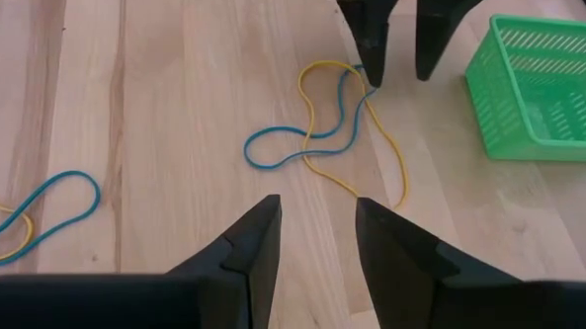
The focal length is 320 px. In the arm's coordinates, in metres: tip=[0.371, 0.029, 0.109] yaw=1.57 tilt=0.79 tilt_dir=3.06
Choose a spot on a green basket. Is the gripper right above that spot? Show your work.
Green basket: at (537, 70)
Spot straight below the gripper: (292, 251)
Error right in the image: about 0.227 m
Error up in the image: about 0.165 m
Image right, in the arm's axes = (cos(yaw), sin(yaw)) = (cos(1.57), sin(1.57)) = (0.001, 1.000)
Image up, in the arm's axes = (-sin(yaw), cos(yaw)) = (-1.000, 0.001)
Move = error right * image right + error up * image up = 0.227 * (0.001, 1.000) + 0.165 * (-1.000, 0.001) = (-0.165, 0.227) m
Target = tip + move = (0.371, 0.029) + (-0.165, 0.227) = (0.206, 0.256) m
Distance to move = sqrt((-0.165)^2 + 0.227^2) = 0.281 m
Lined up (within 0.02 m)? 0.281 >= 0.02, so no
